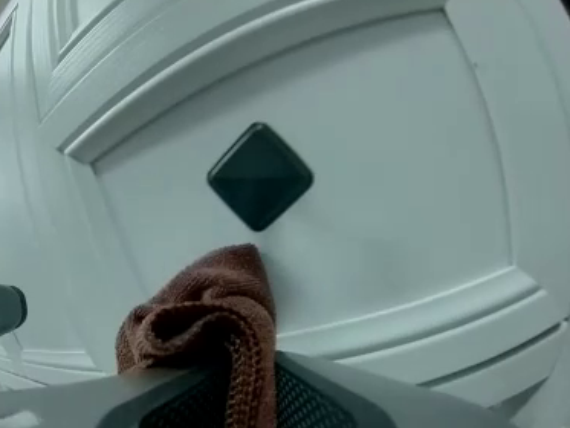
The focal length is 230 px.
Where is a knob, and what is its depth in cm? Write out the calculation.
Pixel: (259, 178)
Opposite edges: (229, 146), (289, 207)
Size in pixels = √((289 − 229)² + (207 − 146)²) = 86 px
Actual size ≈ 3.1 cm
Depth = focal length × actual size ÷ size in pixels = 230 × 3.1 ÷ 86 = 8.3 cm
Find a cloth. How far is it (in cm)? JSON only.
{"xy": [220, 347], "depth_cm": 9.5}
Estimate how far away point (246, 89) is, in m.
0.088
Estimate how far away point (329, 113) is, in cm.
8.4
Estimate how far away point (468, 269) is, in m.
0.084
